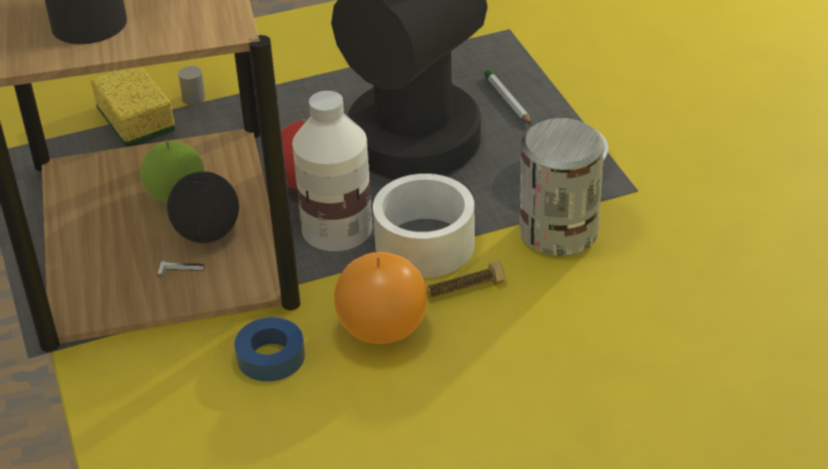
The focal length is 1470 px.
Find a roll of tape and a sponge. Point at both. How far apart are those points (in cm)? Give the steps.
Roll of tape: pixel (426, 204), depth: about 139.8 cm
Sponge: pixel (133, 106), depth: about 150.2 cm
Difference in the image plane: about 31.6 cm
Depth difference = 150.2 - 139.8 = 10.4 cm
Straight-line distance = sqrt(difference in the image plane^2 + depth difference^2) = sqrt(31.6^2 + 10.4^2) = 33.3 cm
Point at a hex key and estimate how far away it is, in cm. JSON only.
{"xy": [178, 267], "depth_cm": 134.9}
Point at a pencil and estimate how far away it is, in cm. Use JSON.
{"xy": [507, 96], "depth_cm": 154.3}
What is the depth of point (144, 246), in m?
1.380
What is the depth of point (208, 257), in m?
1.365
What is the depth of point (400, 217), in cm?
139.8
